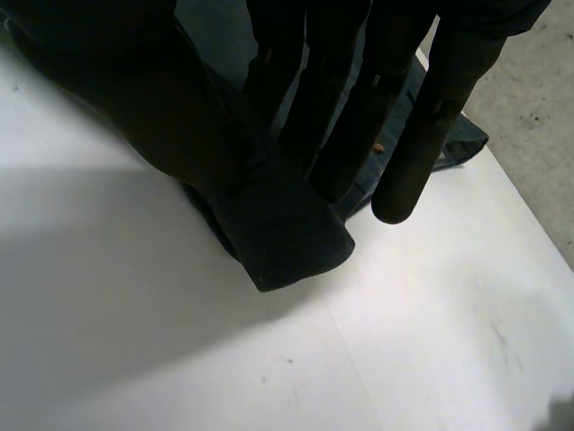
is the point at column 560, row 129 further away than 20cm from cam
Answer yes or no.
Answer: yes
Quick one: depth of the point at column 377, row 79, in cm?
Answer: 12.9cm
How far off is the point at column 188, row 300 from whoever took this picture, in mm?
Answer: 123mm
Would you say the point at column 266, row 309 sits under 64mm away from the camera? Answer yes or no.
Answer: no
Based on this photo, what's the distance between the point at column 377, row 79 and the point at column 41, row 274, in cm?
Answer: 12.6cm
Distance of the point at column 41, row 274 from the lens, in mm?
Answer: 99mm
